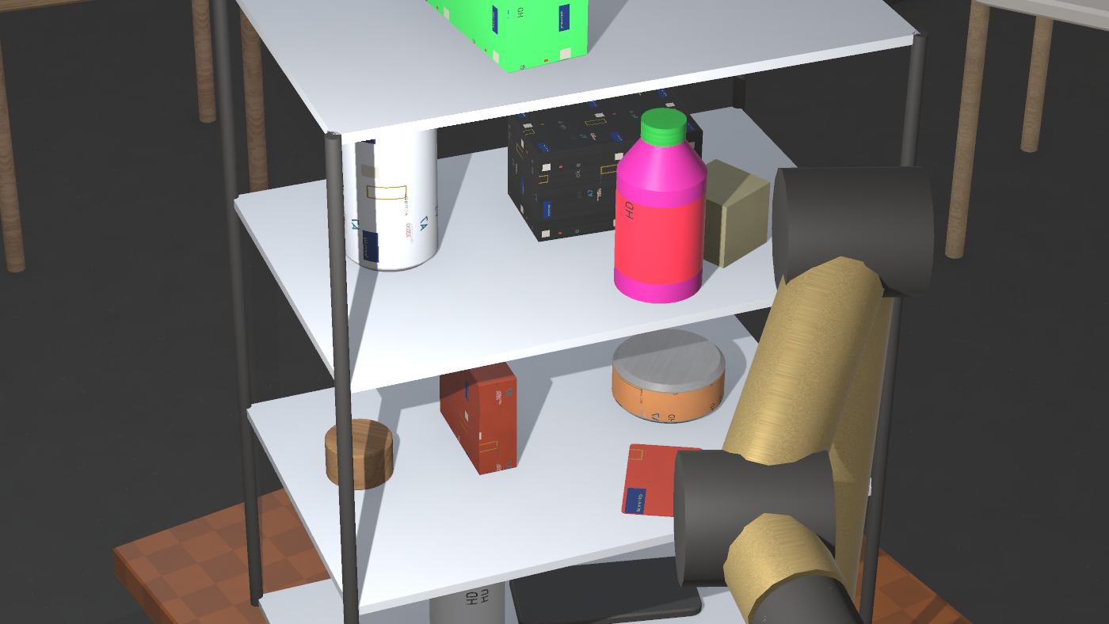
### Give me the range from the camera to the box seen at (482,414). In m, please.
1.89 metres

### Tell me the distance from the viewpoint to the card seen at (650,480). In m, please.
1.91 metres

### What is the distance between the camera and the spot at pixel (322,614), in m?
2.07 metres

